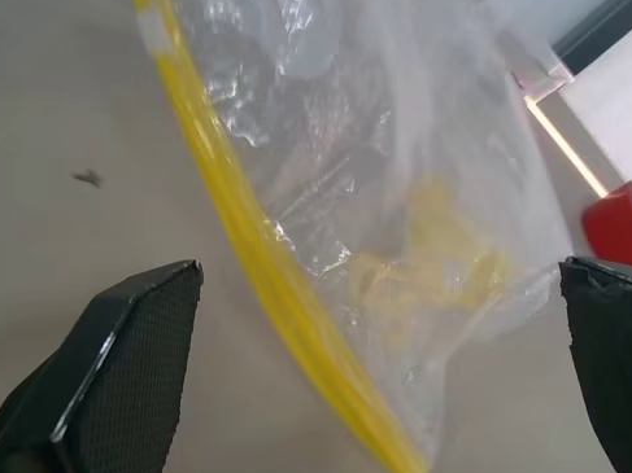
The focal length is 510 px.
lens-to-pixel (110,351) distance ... 6.7 centimeters.
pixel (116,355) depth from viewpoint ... 6.7 centimeters.
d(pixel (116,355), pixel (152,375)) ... 1.2 centimeters.
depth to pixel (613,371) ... 7.9 centimeters.
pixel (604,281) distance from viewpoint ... 8.3 centimeters.
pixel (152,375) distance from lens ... 7.8 centimeters.
